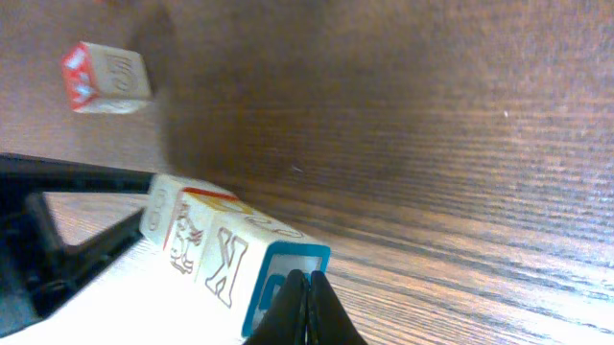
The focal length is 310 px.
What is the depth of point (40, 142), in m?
0.274
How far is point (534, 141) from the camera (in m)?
0.096
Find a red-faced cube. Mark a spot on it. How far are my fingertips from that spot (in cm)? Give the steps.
Where the fingertips would meet: at (303, 285), depth: about 9.5 cm
Red-faced cube: at (103, 70), depth: about 16.4 cm
Ahead = object depth - fingertip depth = 16.4 - 9.5 = 6.9 cm
Right of the fingertips: about -10.7 cm
Down from the fingertips: about -8.9 cm
Straight-line distance = sqrt(ahead^2 + right^2 + down^2) = sqrt(6.9^2 + (-10.7)^2 + (-8.9)^2) = 15.5 cm
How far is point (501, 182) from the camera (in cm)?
10.2
